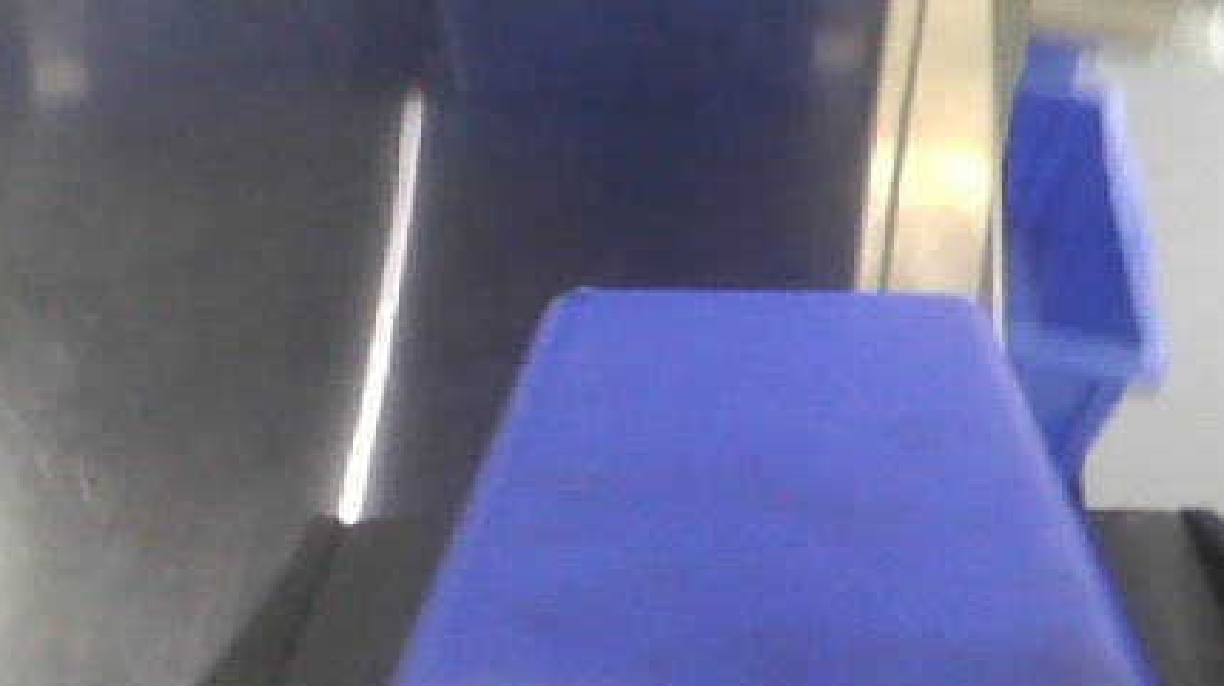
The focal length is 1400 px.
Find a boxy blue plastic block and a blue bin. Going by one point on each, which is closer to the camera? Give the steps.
Boxy blue plastic block: at (772, 673), depth ≈ 7.1 cm
Blue bin: at (1051, 303), depth ≈ 121.9 cm
Depths: 7.1 < 121.9
Answer: boxy blue plastic block
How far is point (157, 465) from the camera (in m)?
0.362
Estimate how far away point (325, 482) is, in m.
0.360
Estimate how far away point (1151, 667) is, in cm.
8.7
